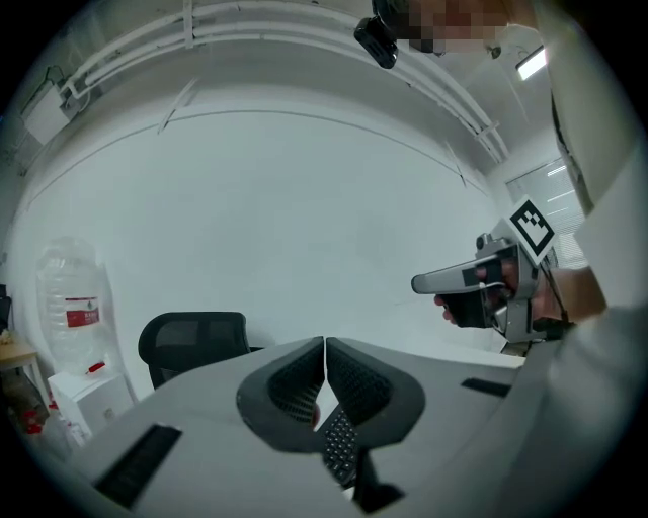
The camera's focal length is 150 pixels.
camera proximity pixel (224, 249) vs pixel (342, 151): pixel (224, 249)
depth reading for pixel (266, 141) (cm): 57.6
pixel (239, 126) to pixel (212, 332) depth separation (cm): 23.1
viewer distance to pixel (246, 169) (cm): 53.2
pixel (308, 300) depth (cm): 52.9
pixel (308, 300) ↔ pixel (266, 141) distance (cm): 72.7
